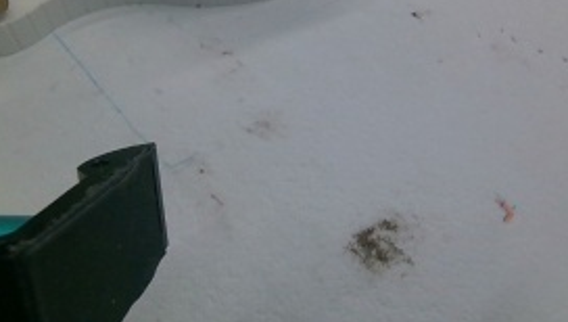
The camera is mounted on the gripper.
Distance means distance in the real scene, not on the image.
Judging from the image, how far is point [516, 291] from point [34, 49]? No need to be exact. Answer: about 24 centimetres
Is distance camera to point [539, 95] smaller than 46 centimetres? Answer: yes
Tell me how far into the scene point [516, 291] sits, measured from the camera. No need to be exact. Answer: about 15 centimetres
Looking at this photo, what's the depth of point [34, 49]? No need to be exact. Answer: about 23 centimetres
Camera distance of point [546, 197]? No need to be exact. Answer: about 18 centimetres
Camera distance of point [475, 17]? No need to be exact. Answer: about 26 centimetres
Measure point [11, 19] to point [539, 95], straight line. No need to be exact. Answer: about 26 centimetres
